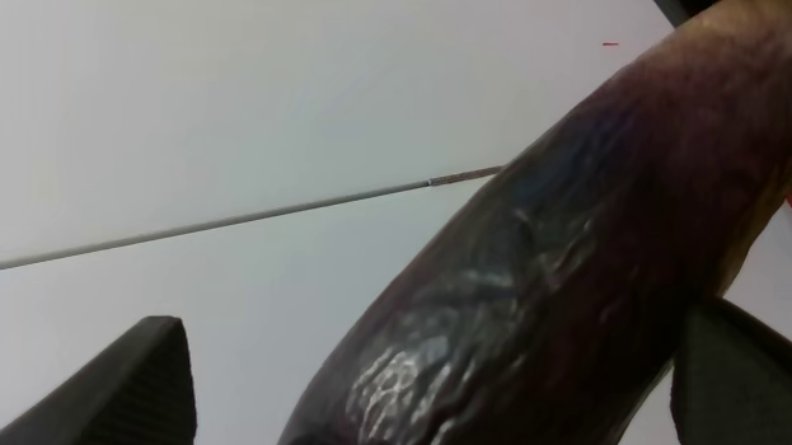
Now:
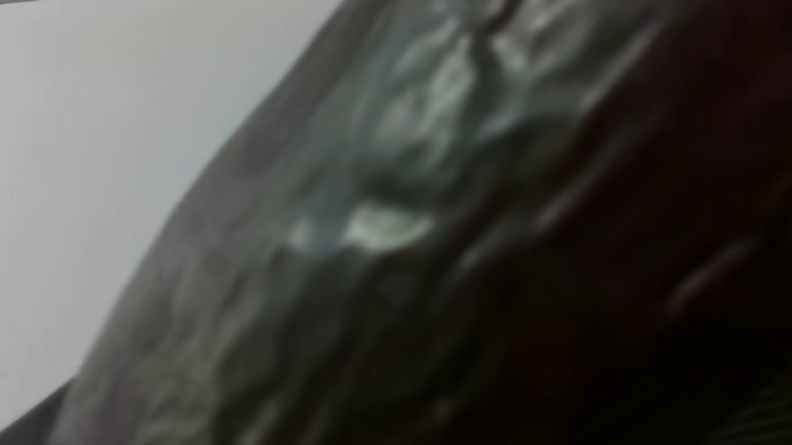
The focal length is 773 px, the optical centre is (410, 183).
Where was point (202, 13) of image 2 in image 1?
[189, 262]
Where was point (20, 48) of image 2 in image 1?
[28, 308]
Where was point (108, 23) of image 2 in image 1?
[106, 279]
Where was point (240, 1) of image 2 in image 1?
[222, 249]
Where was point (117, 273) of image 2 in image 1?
out of view
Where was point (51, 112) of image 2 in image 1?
[56, 365]
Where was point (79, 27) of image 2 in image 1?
[80, 285]
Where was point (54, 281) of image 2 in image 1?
out of view
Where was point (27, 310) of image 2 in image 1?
out of view
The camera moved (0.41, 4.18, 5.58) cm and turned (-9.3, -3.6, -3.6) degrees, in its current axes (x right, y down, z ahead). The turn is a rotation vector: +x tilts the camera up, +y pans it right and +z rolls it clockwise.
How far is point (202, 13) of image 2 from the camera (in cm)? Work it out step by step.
In image 1: (189, 262)
Lens distortion: small
Corrected for the turn = (189, 262) rotated by (9.3, 3.6, 3.6) degrees = (241, 124)
Disparity in y = 124 - 13 = 111 px
Pixels from centre = 124 - 183 = -59 px
Depth = (focal length × move down - pixels from centre × move ahead) / disparity = (773 × 4.18 - (-59) × 5.58) / 111 = (3231.14 - (-329.22)) / 111 = 3560.36 / 111 = 32.1 cm
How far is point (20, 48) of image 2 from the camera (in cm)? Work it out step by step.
In image 1: (28, 308)
Lens distortion: small
Corrected for the turn = (28, 308) rotated by (9.3, 3.6, 3.6) degrees = (87, 158)
Disparity in y = 158 - 48 = 110 px
Pixels from centre = 158 - 183 = -25 px
Depth = (focal length × move down - pixels from centre × move ahead) / disparity = (773 × 4.18 - (-25) × 5.58) / 110 = (3231.14 - (-139.5)) / 110 = 3370.64 / 110 = 30.6 cm
